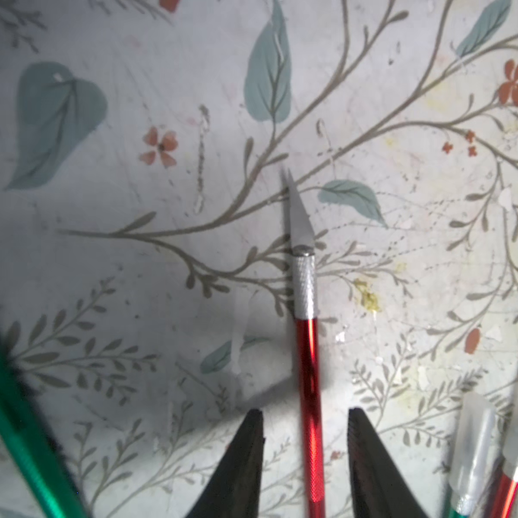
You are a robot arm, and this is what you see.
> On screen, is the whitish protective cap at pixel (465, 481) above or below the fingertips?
Below.
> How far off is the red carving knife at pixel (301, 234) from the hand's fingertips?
Approx. 5.8 cm.
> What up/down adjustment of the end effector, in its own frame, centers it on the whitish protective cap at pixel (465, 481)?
4.6 cm down.
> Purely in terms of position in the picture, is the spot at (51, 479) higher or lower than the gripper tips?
Lower.
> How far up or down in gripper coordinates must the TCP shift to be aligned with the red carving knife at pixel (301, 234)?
5.1 cm up.
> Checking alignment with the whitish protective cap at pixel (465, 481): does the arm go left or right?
Right.
